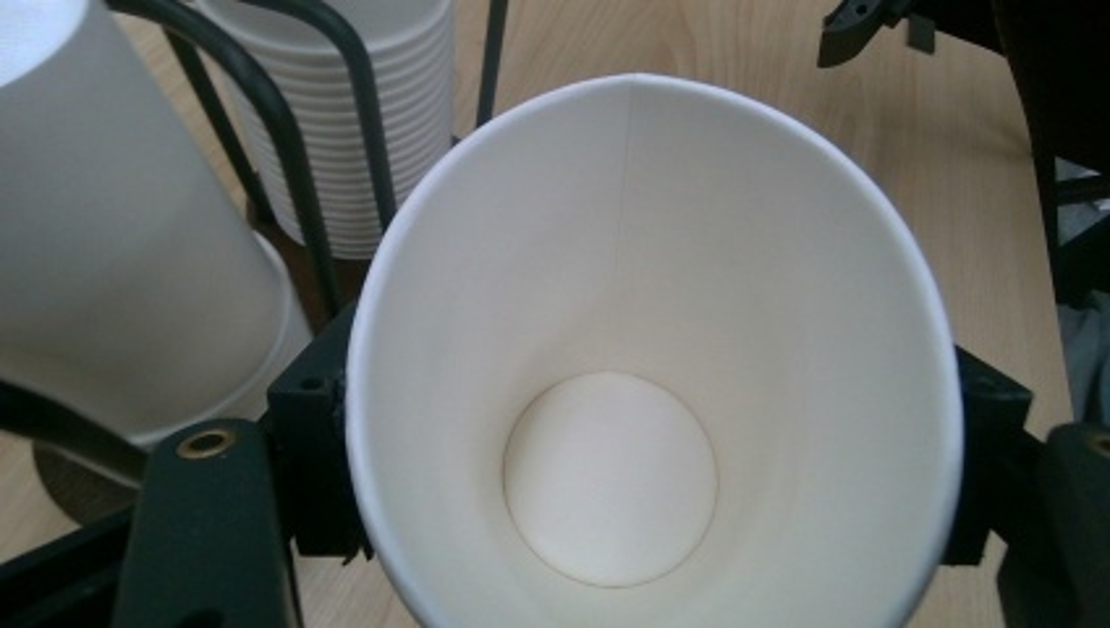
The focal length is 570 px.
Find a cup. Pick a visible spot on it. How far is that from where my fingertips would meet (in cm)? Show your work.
Where the fingertips would meet: pixel (603, 351), depth ≈ 11.4 cm
Cup: pixel (655, 393), depth ≈ 12.5 cm
Forward = object depth - fingertip depth = 12.5 - 11.4 = 1.1 cm
Right of the fingertips ≈ 1.3 cm
Down from the fingertips ≈ 1.0 cm
Straight-line distance = √(forward² + right² + down²) = √(1.1² + 1.3² + 1.0²) = 2.0 cm
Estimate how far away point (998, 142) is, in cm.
37.5
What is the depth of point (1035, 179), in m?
0.36
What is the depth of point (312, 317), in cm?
21.8
